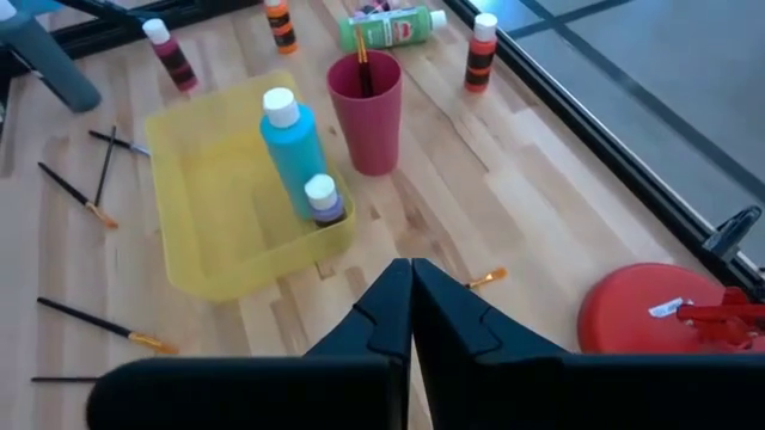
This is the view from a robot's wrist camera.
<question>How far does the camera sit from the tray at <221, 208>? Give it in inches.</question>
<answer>18.5 in</answer>
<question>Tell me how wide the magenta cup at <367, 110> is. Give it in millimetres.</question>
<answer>66 mm</answer>
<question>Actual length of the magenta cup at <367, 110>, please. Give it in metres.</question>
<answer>0.125 m</answer>
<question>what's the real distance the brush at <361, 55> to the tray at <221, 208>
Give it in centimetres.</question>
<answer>24.3 cm</answer>
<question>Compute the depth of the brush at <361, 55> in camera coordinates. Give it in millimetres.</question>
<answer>401 mm</answer>
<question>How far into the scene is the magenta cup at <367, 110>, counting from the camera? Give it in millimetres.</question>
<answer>375 mm</answer>
